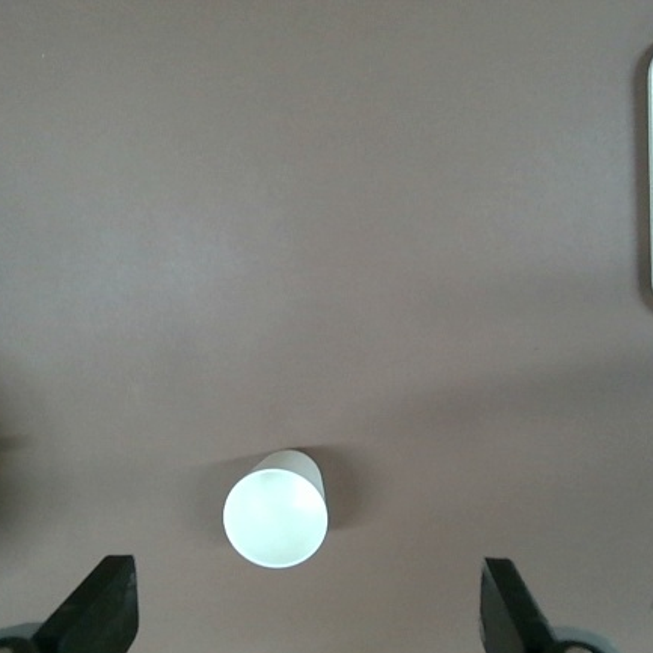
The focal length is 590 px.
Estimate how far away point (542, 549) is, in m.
0.518
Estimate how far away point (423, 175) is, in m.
0.468
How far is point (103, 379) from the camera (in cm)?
50.0
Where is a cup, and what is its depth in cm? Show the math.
Location: (276, 508)
Endpoints: (223, 508), (326, 508)
Size in the image = 326 - 223 = 103 px
Real size ≈ 7.5 cm
Depth = focal length · real size / size in the image = 590 · 7.5 / 103 = 43.0 cm
